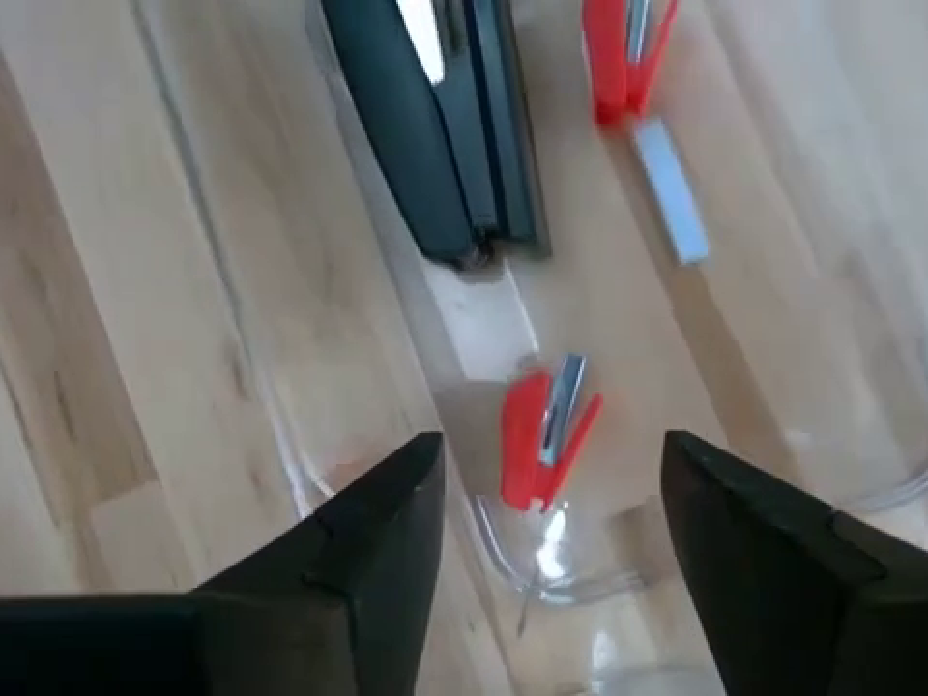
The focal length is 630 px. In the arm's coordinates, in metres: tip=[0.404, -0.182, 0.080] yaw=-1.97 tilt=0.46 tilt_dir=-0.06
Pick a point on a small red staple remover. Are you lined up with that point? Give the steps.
Small red staple remover: pixel (540, 399)
Spot straight below the gripper: (581, 432)
Gap right in the image ≈ -0.012 m
Gap up in the image ≈ 0.010 m
Image right, in the arm's axes = (cos(yaw), sin(yaw)) = (cos(-1.97), sin(-1.97)) = (-0.389, -0.921)
Image up, in the arm's axes = (-sin(yaw), cos(yaw)) = (0.921, -0.389)
Move = gap right × image right + gap up × image up = -0.012 × (-0.389, -0.921) + 0.010 × (0.921, -0.389) = (0.014, 0.007) m
Goal = tip + move = (0.404, -0.182) + (0.014, 0.007) = (0.418, -0.175) m
Length of the move = √(0.014² + 0.007²) = 0.016 m
Lined up (within 0.02 m)? 0.016 < 0.02, so yes
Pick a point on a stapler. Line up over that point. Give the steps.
Stapler: pixel (424, 55)
Spot straight below the gripper: (581, 432)
Gap right in the image ≈ -0.041 m
Gap up in the image ≈ 0.101 m
Image right, in the arm's axes = (cos(yaw), sin(yaw)) = (cos(-1.97), sin(-1.97)) = (-0.389, -0.921)
Image up, in the arm's axes = (-sin(yaw), cos(yaw)) = (0.921, -0.389)
Move = gap right × image right + gap up × image up = -0.041 × (-0.389, -0.921) + 0.101 × (0.921, -0.389) = (0.109, -0.002) m
Goal = tip + move = (0.404, -0.182) + (0.109, -0.002) = (0.513, -0.184) m
Length of the move = √(0.109² + (-0.002)²) = 0.109 m
Lined up before the move (within 0.02 m)? 0.109 ≥ 0.02, so no
